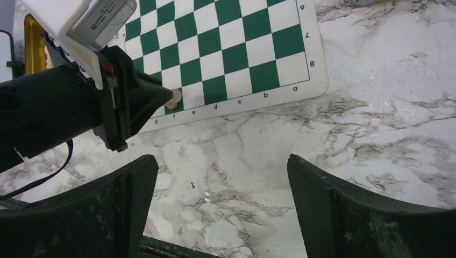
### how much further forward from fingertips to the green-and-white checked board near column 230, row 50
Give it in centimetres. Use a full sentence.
The gripper's remaining advance to be level with the green-and-white checked board near column 230, row 50 is 21.6 centimetres.

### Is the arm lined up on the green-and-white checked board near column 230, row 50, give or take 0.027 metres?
No.

